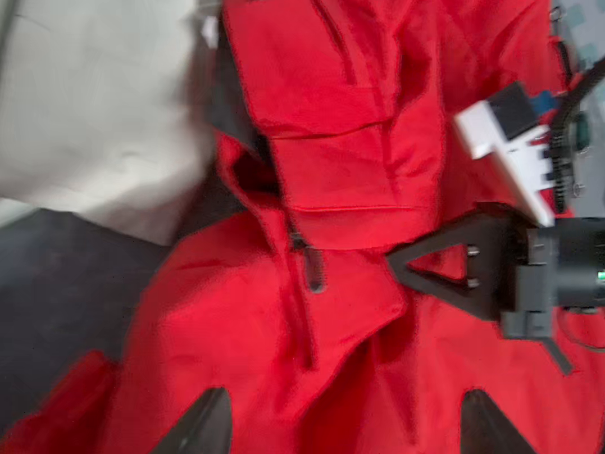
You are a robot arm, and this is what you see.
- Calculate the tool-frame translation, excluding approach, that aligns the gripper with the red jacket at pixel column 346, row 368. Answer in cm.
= right: 0.3; down: 10.4
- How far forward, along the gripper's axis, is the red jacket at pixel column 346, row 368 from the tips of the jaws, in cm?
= 10.0
